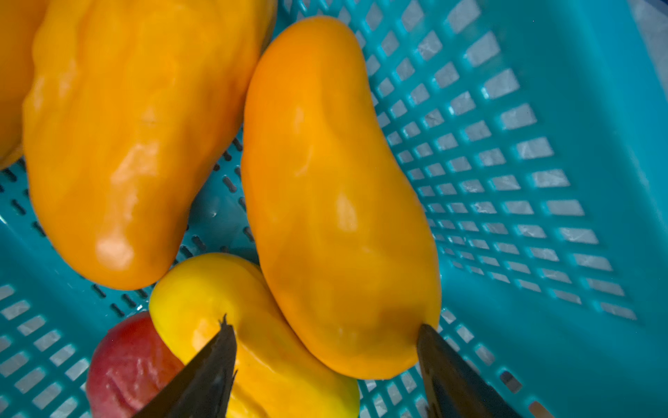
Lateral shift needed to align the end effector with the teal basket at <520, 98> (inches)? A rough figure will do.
right 2
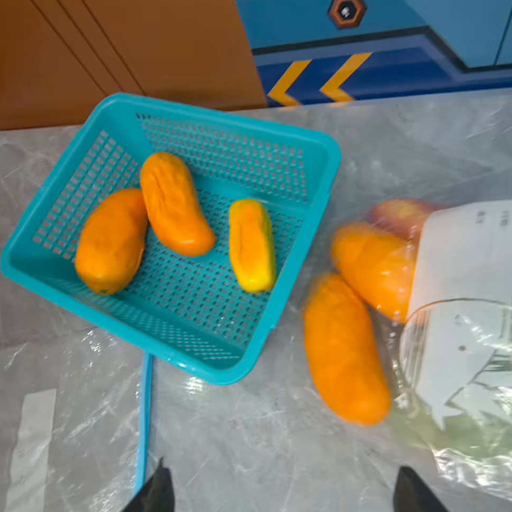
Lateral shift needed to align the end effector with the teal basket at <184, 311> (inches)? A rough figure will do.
left 5
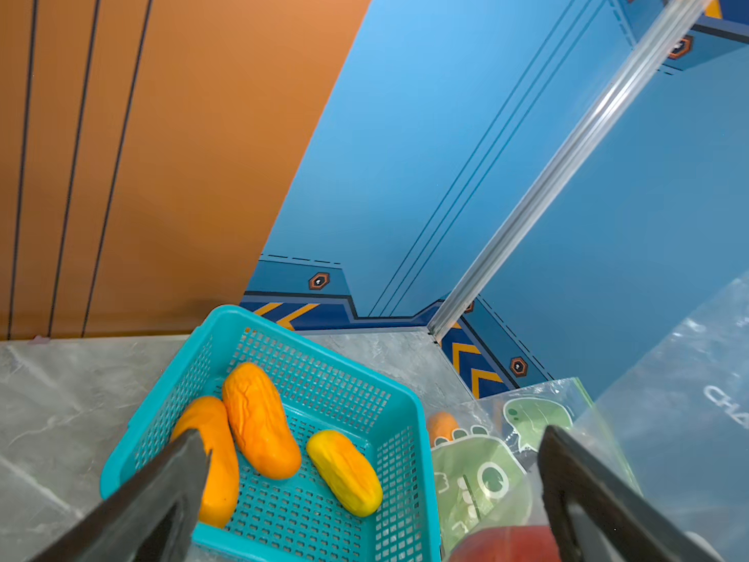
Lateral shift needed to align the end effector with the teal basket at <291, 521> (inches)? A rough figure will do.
left 4
